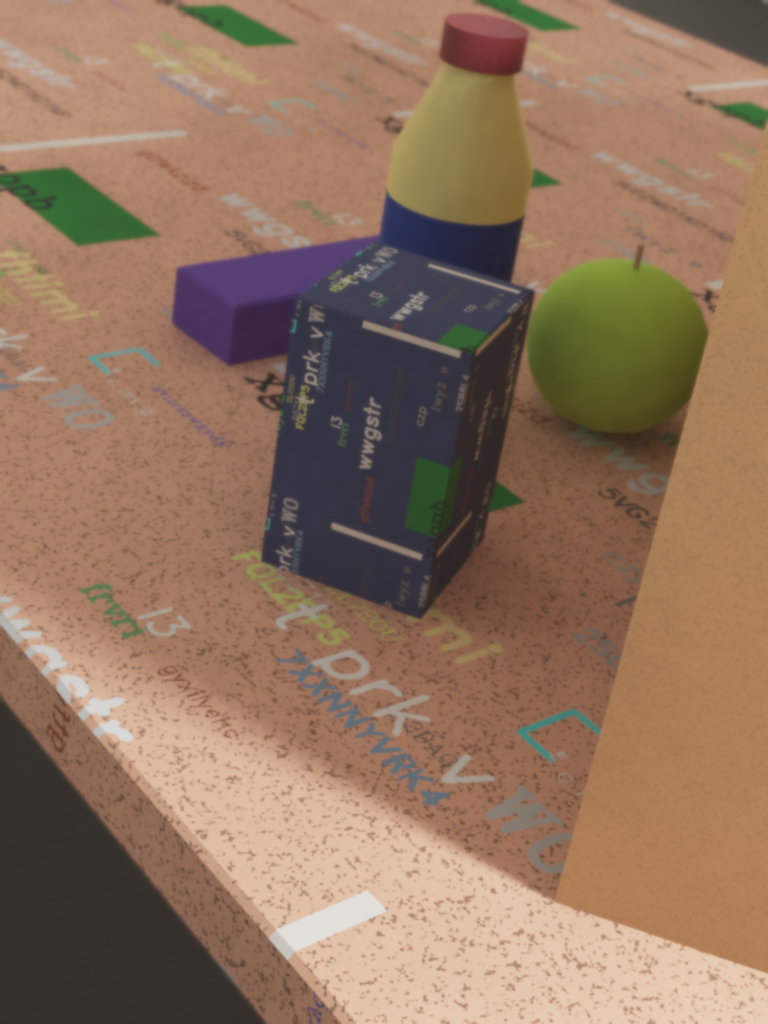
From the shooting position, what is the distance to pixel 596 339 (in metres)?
0.63

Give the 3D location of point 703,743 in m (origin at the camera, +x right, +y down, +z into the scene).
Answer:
(0.077, 0.056, 0.394)

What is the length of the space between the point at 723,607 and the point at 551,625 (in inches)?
6.66

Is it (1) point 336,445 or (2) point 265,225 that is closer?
(1) point 336,445

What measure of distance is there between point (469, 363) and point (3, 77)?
22.19 inches

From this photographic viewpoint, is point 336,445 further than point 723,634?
Yes

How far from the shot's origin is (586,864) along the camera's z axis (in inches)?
16.61

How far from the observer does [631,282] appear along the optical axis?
638 mm

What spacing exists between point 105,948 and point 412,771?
103.0cm

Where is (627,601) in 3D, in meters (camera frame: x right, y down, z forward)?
(0.083, 0.031, 0.563)

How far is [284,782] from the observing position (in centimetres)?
45.6

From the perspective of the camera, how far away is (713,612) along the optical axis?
1.239ft

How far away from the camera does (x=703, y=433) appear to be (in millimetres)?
358

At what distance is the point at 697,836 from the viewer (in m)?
0.41

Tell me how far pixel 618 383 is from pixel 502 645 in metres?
0.15

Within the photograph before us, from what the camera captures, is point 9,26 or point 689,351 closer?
point 689,351

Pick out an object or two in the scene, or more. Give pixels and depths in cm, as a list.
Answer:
- box [393, 424]: 50.6 cm

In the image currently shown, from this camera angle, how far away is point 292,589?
0.54 meters
